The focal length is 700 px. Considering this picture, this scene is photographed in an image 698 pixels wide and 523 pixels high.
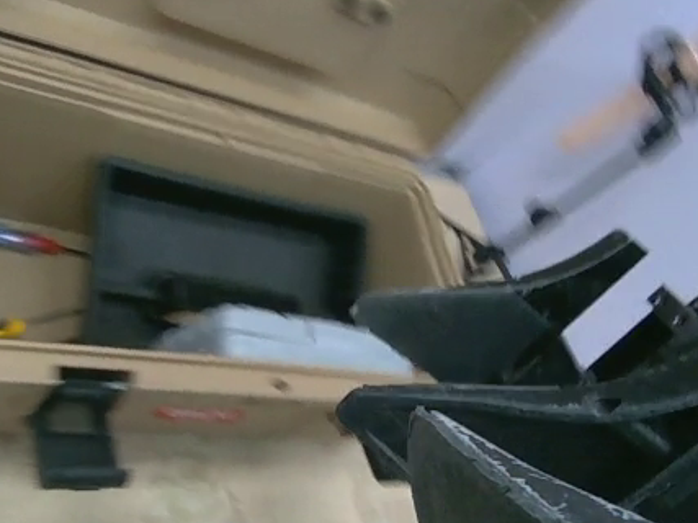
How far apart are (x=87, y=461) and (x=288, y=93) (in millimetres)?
359

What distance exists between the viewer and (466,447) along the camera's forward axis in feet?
0.393

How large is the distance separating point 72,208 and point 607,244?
0.440 m

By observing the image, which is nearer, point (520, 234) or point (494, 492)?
point (494, 492)

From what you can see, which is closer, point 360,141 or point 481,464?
point 481,464

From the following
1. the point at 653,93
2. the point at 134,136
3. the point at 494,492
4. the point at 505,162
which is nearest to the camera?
the point at 494,492

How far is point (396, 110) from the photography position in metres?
0.688

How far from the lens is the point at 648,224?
3.118ft

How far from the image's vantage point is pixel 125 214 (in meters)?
0.579

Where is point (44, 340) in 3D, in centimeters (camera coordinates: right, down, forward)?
(-25.1, 6.5, 54.6)

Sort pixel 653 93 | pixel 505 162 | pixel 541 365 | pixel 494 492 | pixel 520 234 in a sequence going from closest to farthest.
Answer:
pixel 494 492 → pixel 541 365 → pixel 653 93 → pixel 520 234 → pixel 505 162

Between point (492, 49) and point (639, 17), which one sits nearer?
point (492, 49)

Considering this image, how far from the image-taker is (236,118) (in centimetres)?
57.6

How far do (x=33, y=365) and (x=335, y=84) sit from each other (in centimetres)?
38.2

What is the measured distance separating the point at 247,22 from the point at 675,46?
0.508 metres

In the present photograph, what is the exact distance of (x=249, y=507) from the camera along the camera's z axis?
59.4 centimetres

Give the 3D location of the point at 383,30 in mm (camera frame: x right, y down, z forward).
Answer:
(25, -190, 602)

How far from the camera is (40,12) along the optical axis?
1.562 feet

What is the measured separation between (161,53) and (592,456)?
0.444 m

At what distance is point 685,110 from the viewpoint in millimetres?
832

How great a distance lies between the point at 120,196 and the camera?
0.575 metres

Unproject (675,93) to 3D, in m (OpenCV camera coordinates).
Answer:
(0.342, -0.177, 0.826)

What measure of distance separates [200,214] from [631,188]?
23.51 inches
